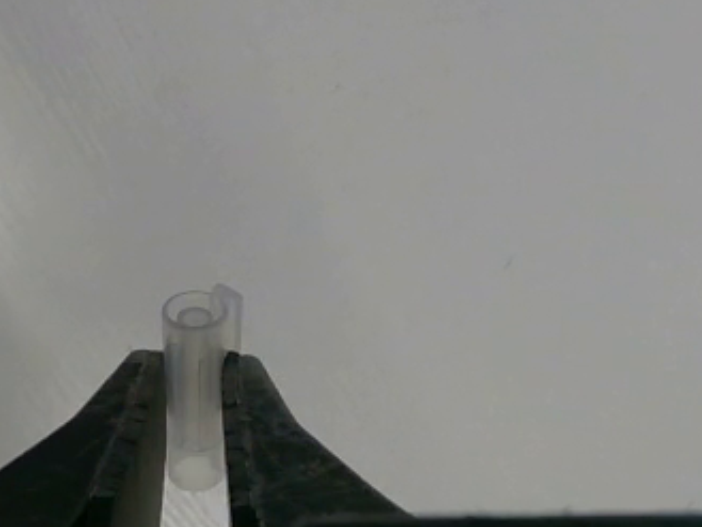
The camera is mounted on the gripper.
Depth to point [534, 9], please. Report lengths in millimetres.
393mm
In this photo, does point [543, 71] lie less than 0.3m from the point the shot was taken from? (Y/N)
N
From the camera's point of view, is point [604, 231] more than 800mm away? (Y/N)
N
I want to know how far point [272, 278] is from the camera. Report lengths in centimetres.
32.6cm
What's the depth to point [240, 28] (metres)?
0.314m
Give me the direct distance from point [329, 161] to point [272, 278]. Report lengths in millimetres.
53mm
